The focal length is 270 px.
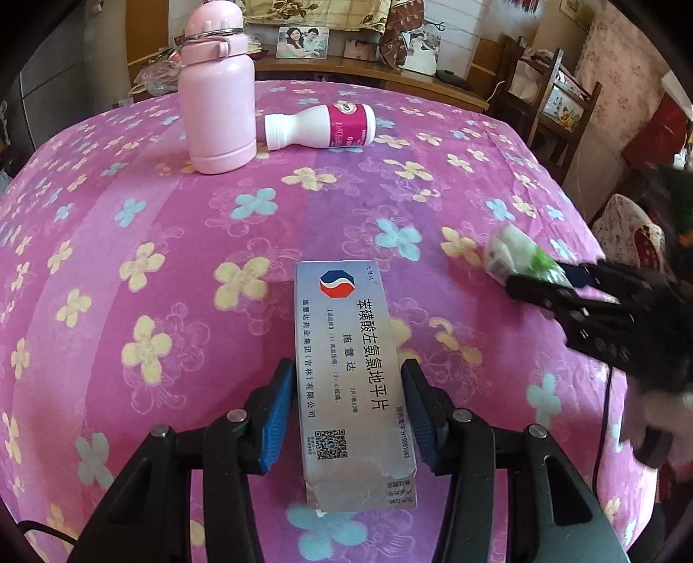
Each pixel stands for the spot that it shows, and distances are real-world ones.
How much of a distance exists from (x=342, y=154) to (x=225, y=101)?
13.2 centimetres

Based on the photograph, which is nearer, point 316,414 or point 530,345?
point 316,414

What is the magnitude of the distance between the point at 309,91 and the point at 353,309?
1.561 feet

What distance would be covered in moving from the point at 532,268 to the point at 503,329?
4.8cm

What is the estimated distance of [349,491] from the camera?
0.078 metres

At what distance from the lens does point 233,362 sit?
12.4 cm

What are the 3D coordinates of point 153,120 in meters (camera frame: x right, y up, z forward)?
(-0.343, 0.316, 0.298)

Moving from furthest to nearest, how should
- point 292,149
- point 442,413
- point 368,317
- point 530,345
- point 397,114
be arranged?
point 397,114, point 292,149, point 530,345, point 368,317, point 442,413

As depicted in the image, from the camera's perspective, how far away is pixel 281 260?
0.162 metres

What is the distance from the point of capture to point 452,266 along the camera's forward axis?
0.590 ft

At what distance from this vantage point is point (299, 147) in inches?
9.59

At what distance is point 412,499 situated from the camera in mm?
76

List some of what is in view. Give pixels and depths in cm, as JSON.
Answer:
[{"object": "white bottle", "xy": [320, 126], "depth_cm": 21.5}, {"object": "medicine box", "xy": [353, 381], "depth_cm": 10.3}, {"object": "upright pink flask", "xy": [216, 93], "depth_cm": 14.2}]

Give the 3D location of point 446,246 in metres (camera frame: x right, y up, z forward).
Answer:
(0.077, 0.039, 0.190)

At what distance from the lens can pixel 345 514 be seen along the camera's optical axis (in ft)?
0.301

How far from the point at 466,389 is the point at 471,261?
99mm

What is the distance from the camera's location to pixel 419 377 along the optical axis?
95 mm

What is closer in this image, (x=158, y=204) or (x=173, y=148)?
(x=158, y=204)
